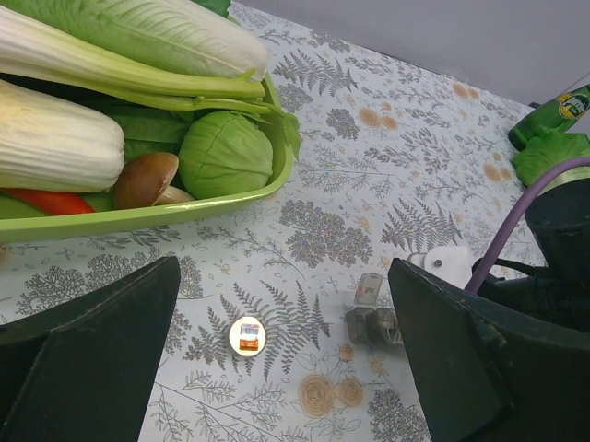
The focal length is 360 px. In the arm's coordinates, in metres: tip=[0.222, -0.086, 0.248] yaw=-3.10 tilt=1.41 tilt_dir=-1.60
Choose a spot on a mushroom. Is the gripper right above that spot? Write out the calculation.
Mushroom: pixel (142, 186)
Spot straight below the gripper: (185, 356)
Offset right in the picture ≈ -0.068 m
Offset up in the picture ≈ 0.128 m
Picture right, in the arm's axes = (cos(yaw), sin(yaw)) = (cos(-3.10), sin(-3.10)) = (-0.999, -0.042)
Picture up, in the arm's axes = (-sin(yaw), cos(yaw)) = (0.042, -0.999)
Move = offset right × picture right + offset up × picture up = -0.068 × (-0.999, -0.042) + 0.128 × (0.042, -0.999) = (0.073, -0.125) m
Goal = tip + move = (0.222, -0.086) + (0.073, -0.125) = (0.295, -0.211) m
Length of the move = √(0.073² + (-0.125)²) = 0.145 m
Lined up (within 0.02 m)? 0.145 ≥ 0.02, so no
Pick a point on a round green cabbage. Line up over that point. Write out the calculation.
Round green cabbage: pixel (226, 154)
Spot straight below the gripper: (185, 356)
Offset right in the picture ≈ -0.002 m
Offset up in the picture ≈ 0.163 m
Picture right, in the arm's axes = (cos(yaw), sin(yaw)) = (cos(-3.10), sin(-3.10)) = (-0.999, -0.042)
Picture up, in the arm's axes = (-sin(yaw), cos(yaw)) = (0.042, -0.999)
Move = offset right × picture right + offset up × picture up = -0.002 × (-0.999, -0.042) + 0.163 × (0.042, -0.999) = (0.009, -0.163) m
Goal = tip + move = (0.222, -0.086) + (0.009, -0.163) = (0.231, -0.249) m
Length of the move = √(0.009² + (-0.163)²) = 0.163 m
Already lined up (within 0.02 m)? 0.163 ≥ 0.02, so no
